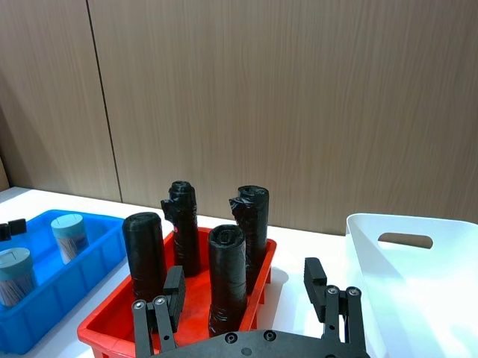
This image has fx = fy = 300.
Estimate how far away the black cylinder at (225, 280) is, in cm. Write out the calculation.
Actual span ≈ 3.9 cm
Edges: (210, 280), (245, 280)
Span in the image = 245 - 210 = 35 px
Depth = focal length * actual span / span in the image = 300 * 3.9 / 35 = 33.4 cm
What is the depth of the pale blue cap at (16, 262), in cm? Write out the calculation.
Actual span ≈ 4.3 cm
Edges: (16, 247), (16, 277)
Span in the image = 277 - 247 = 30 px
Depth = focal length * actual span / span in the image = 300 * 4.3 / 30 = 43.0 cm
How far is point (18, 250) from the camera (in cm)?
42.3
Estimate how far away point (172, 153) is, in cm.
67.0
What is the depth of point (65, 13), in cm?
62.6
